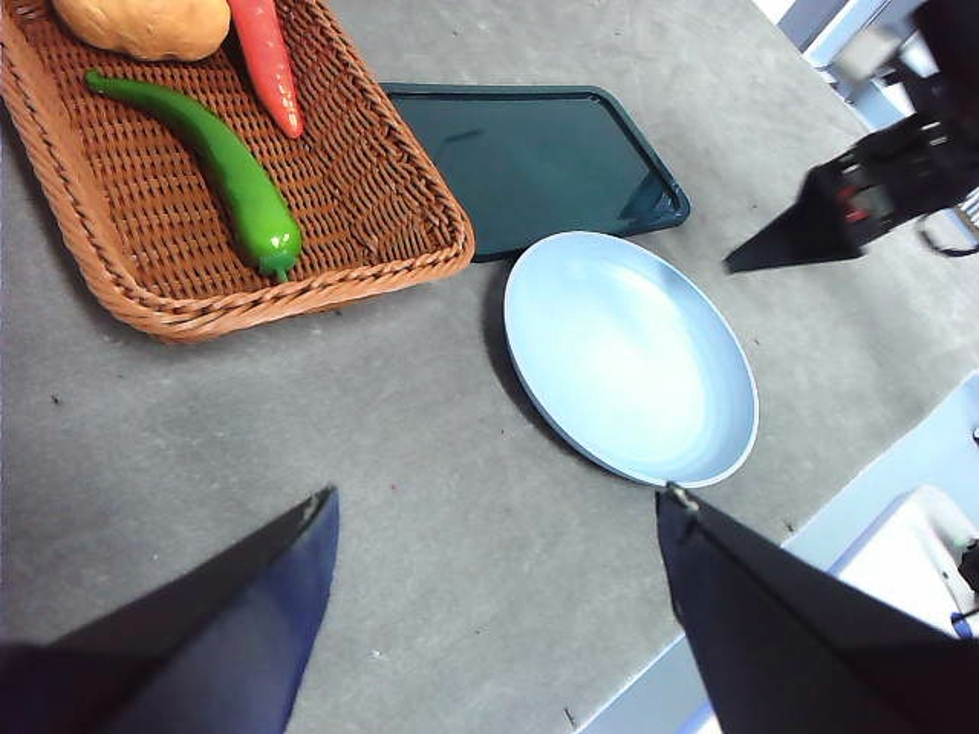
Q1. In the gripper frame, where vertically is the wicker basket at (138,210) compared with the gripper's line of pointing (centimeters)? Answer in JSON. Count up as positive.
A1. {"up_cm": 2.1}

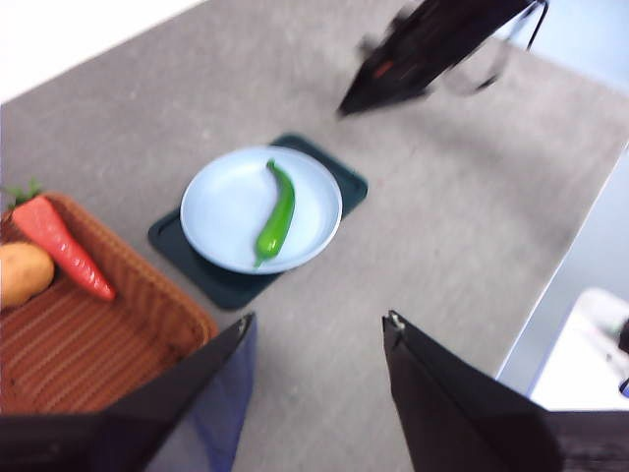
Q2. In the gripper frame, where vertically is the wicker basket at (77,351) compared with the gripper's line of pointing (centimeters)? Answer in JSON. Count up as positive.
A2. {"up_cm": -20.1}

